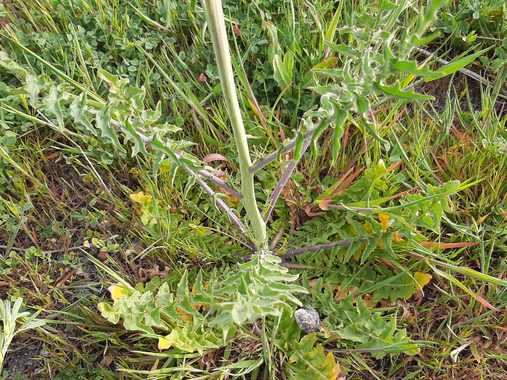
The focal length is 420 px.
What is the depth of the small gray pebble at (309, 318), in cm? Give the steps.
Edge pixels: (306, 305), (318, 330)
Actual size ≈ 2.9 cm
Apparent size = √((318 - 306)² + (330 - 305)²) = 28 px
Distance = focal length · actual size / apparent size = 420 · 2.9 / 28 = 43.5 cm
